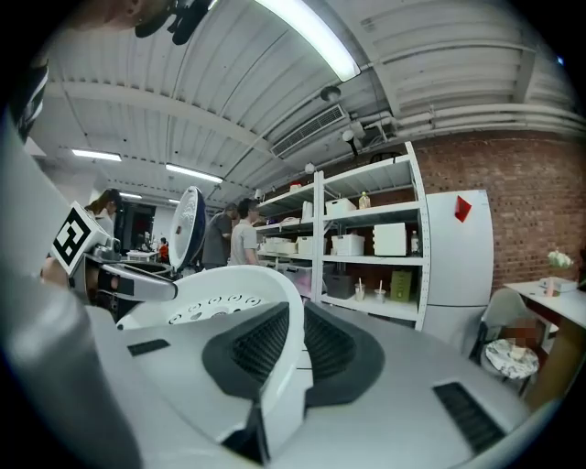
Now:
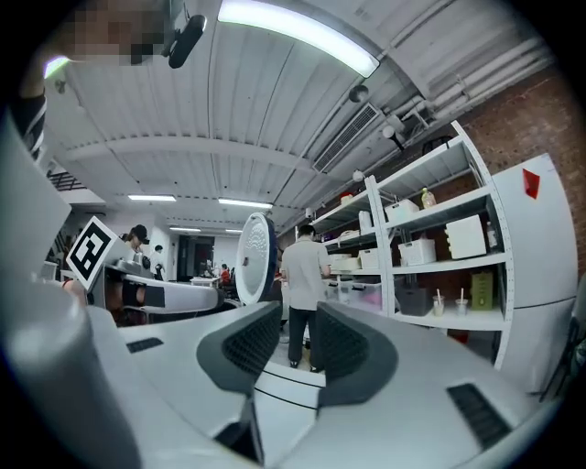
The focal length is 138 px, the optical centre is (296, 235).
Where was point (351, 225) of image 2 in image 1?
[295, 213]
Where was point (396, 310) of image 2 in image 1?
[323, 293]
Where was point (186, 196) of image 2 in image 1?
[132, 157]
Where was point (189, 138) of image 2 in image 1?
[152, 94]
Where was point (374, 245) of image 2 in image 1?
[311, 234]
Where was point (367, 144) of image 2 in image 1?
[326, 141]
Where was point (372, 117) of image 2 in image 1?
[337, 118]
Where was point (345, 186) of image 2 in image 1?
[298, 175]
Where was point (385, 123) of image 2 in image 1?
[347, 126]
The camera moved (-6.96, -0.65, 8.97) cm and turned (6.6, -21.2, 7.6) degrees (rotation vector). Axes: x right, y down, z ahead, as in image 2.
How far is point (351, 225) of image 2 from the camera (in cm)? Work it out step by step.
Match in image 1: (295, 213)
Lens distortion: small
With the camera's turn undone = (295, 213) rotated by (-6.6, 21.2, -7.6) degrees = (346, 225)
Shift in x = 346 - 351 = -5 px, too small to triangulate
Estimated depth ≈ 231.2 cm
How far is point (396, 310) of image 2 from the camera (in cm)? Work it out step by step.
Match in image 1: (323, 293)
Lens distortion: too large to triangulate
Estimated depth ≈ 102.6 cm
